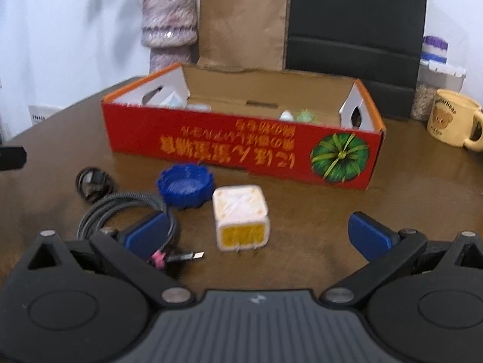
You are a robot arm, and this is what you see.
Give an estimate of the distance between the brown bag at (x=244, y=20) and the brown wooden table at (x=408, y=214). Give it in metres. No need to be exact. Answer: I'd say 0.48 m.
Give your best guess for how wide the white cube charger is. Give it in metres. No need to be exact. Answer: Best guess: 0.04 m.
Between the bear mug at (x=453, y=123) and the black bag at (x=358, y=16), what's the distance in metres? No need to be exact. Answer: Roughly 0.25 m in a straight line.
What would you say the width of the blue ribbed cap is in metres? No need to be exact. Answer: Approximately 0.05 m.
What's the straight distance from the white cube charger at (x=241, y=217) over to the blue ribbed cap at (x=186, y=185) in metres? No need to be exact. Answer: 0.08 m
